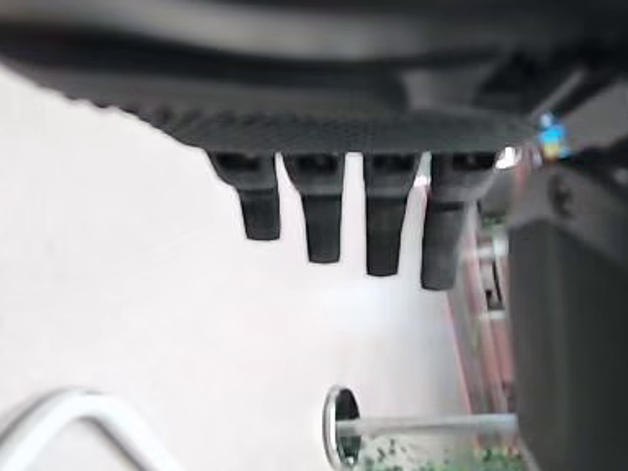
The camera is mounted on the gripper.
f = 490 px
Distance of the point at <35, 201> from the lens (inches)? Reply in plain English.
By my estimate, the point at <35, 201> is 30.2 inches from the camera.
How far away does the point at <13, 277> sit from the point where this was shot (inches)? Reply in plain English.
Measured from the camera, the point at <13, 277> is 27.9 inches away.
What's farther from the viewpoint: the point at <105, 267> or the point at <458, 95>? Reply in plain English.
Of the point at <105, 267> and the point at <458, 95>, the more distant from the viewpoint is the point at <105, 267>.
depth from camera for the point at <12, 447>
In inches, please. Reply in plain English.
Measured from the camera, the point at <12, 447> is 25.3 inches away.
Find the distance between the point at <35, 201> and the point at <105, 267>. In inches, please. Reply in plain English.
distance from the point at <35, 201> to the point at <105, 267> is roughly 5.7 inches
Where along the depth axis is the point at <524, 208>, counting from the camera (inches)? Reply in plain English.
The point at <524, 208> lies at roughly 2.5 inches from the camera.
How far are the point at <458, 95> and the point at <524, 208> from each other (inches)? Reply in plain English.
The segment joining the point at <458, 95> and the point at <524, 208> has a length of 0.7 inches.
